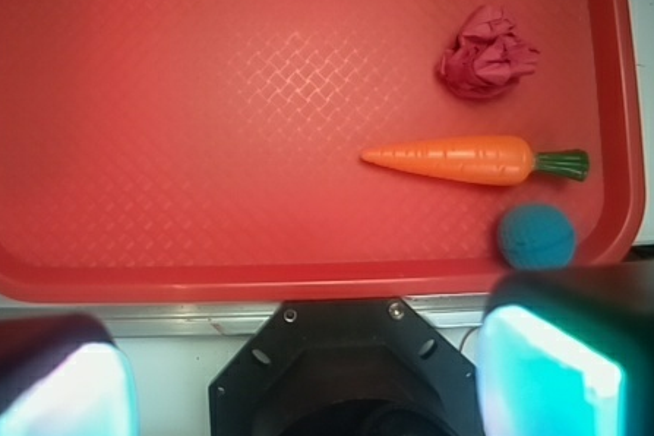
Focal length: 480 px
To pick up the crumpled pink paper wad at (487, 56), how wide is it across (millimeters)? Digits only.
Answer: 50
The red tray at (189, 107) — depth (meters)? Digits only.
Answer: 0.288
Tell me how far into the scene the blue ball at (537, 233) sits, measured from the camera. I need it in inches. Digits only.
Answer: 9.8
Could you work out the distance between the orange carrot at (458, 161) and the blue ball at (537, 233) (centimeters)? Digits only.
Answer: 5.6
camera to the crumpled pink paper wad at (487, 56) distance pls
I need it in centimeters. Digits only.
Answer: 25.6
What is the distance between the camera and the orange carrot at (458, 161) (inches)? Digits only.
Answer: 10.6
